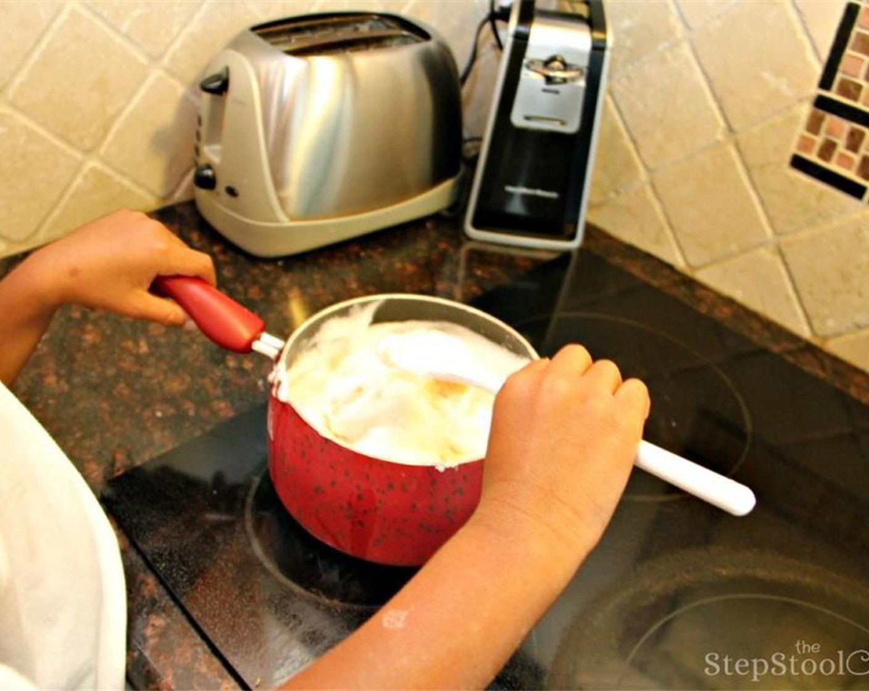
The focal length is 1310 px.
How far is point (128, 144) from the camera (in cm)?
111.5
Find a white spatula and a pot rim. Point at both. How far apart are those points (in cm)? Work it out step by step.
White spatula: pixel (471, 372), depth: about 85.8 cm
Pot rim: pixel (379, 298), depth: about 93.1 cm
Difference in the image plane: about 8.1 cm
Depth difference = 93.1 - 85.8 = 7.3 cm
Distance = sqrt(difference in the image plane^2 + depth difference^2) = sqrt(8.1^2 + 7.3^2) = 10.9 cm
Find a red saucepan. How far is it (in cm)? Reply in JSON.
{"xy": [337, 469], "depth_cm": 81.5}
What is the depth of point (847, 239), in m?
1.081
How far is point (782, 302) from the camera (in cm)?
114.6
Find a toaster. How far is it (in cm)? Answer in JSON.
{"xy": [326, 129], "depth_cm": 106.5}
